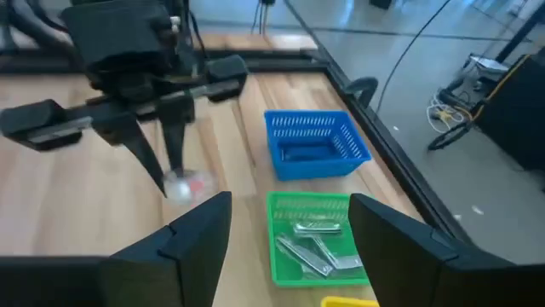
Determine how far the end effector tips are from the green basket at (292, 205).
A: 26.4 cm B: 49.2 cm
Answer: A
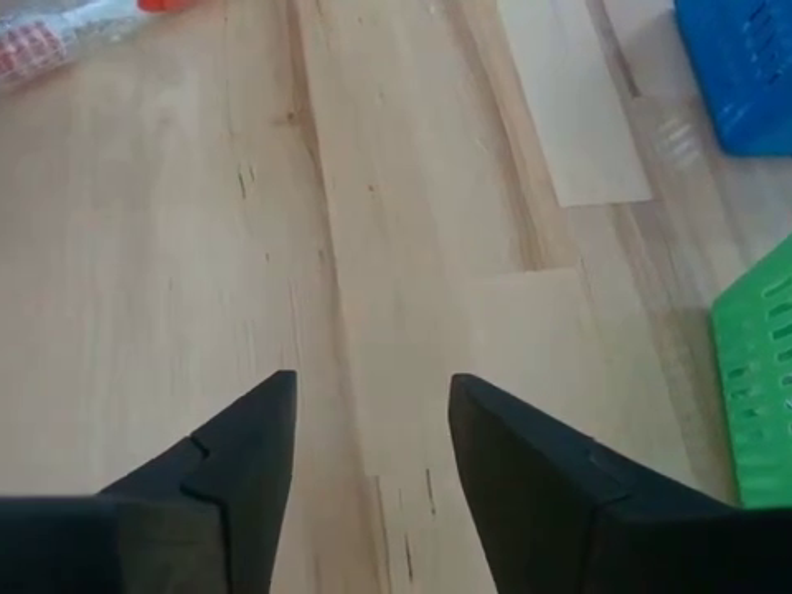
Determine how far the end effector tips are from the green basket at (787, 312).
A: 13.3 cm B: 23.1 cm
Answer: A
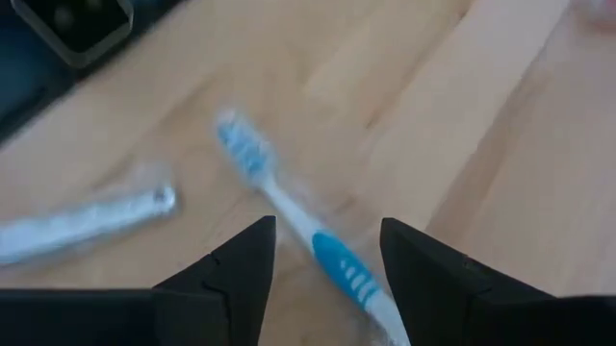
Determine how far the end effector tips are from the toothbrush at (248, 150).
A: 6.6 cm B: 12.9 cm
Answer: A
